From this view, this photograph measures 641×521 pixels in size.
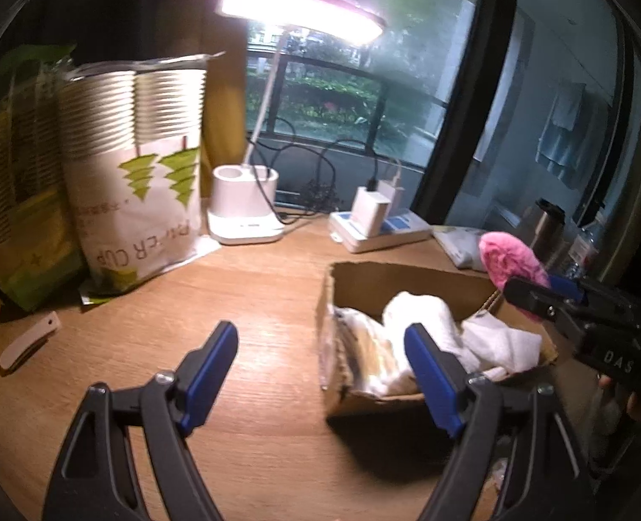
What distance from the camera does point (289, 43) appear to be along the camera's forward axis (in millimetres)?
333

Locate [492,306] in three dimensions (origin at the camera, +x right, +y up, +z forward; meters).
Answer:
(0.233, -0.063, 0.291)

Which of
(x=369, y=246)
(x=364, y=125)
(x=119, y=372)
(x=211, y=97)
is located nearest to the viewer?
(x=119, y=372)

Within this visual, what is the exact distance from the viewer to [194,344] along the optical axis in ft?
0.647

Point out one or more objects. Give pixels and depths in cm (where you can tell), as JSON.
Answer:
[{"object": "rolled white bumpy towel", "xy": [422, 316]}, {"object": "flat white cloth", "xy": [503, 346], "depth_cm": 20.3}]

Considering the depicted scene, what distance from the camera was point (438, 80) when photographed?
40.7 centimetres

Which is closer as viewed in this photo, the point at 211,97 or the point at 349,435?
the point at 349,435

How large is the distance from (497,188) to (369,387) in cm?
243.8

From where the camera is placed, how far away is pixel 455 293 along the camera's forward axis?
271 mm

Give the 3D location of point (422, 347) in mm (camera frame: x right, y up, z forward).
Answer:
(40, -35, 93)

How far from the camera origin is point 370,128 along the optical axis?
47.0 centimetres

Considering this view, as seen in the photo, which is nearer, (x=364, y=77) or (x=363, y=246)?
(x=363, y=246)

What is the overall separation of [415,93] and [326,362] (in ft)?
1.701

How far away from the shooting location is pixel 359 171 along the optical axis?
20.51 inches

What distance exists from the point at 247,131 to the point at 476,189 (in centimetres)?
227.5

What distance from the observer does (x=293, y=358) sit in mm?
217

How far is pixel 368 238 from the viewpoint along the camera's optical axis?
14.22 inches

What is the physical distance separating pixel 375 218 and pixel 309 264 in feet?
0.355
